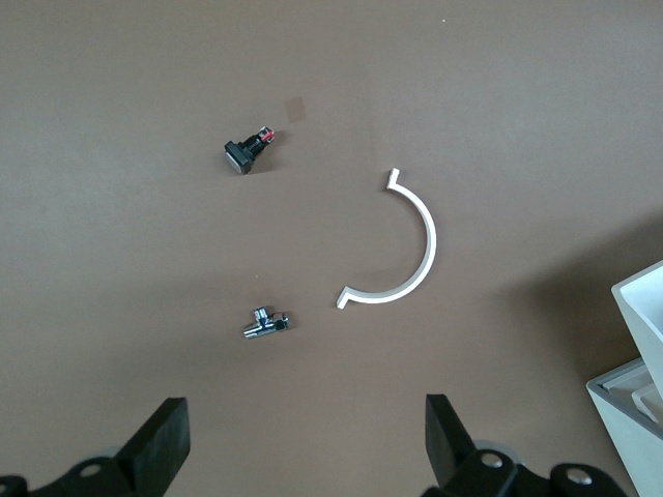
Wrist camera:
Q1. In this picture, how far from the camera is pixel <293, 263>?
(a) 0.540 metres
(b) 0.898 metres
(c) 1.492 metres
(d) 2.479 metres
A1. (a) 0.540 metres

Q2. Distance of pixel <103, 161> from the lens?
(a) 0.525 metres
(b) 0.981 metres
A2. (a) 0.525 metres

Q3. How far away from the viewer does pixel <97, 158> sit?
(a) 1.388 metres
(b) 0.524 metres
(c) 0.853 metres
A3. (b) 0.524 metres

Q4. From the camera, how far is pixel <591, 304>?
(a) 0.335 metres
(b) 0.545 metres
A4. (b) 0.545 metres

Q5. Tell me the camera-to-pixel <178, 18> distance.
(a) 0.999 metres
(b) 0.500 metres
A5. (b) 0.500 metres

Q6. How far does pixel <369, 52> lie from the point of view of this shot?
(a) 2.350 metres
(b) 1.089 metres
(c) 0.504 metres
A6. (c) 0.504 metres

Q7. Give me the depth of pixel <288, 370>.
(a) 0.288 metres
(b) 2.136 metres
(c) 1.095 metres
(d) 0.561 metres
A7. (d) 0.561 metres

